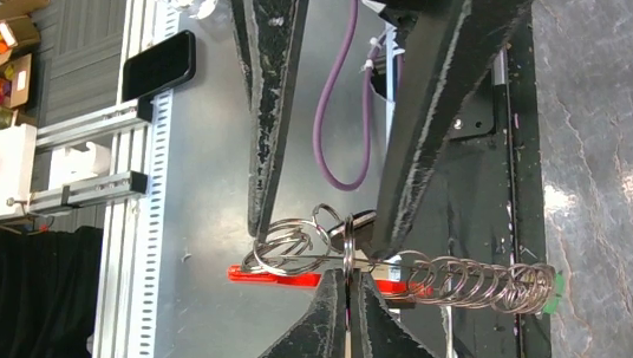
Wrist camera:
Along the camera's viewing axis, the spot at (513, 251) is 458 mm out.
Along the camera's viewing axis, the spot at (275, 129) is 114 mm out.
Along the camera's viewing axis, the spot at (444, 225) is 498 mm out.
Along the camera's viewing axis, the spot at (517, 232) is 465 mm out.
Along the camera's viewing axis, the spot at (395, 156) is 124 mm out.
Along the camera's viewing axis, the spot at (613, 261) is 410 mm out.
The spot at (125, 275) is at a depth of 736 mm.
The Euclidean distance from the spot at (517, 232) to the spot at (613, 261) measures 86 mm.
